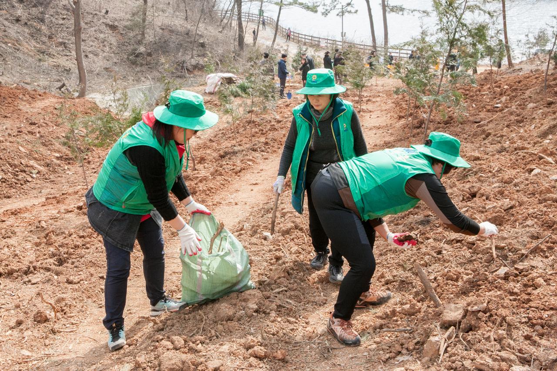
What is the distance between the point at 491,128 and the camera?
6328 mm

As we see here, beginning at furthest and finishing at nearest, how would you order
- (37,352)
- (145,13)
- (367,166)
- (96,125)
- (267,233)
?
(145,13)
(96,125)
(267,233)
(37,352)
(367,166)

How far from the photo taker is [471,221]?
98.9 inches

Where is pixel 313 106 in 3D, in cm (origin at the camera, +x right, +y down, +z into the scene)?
(24, -56, 331)

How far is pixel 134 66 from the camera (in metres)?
19.8

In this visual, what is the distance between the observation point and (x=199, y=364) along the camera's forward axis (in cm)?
269

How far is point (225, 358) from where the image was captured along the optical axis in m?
2.75

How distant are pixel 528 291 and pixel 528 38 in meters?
11.7

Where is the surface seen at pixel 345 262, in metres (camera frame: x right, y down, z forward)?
(0.58, 0.68, 4.11)

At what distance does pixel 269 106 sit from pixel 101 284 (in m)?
5.87

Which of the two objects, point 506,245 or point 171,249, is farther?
point 171,249

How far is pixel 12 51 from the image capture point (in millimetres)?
15578

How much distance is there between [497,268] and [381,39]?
1098 inches

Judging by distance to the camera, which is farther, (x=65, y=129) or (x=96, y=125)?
(x=65, y=129)

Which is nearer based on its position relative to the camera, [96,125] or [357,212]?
[357,212]

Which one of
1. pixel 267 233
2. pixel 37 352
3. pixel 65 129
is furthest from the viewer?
pixel 65 129

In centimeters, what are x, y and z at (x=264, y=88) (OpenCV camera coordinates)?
(-27, -190, 922)

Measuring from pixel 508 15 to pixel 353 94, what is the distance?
16.2 meters

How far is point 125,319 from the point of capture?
3600mm

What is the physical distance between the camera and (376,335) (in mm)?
2955

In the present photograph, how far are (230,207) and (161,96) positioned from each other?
382 cm

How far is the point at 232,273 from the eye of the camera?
3.23 m

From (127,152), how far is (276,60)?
14.5 meters
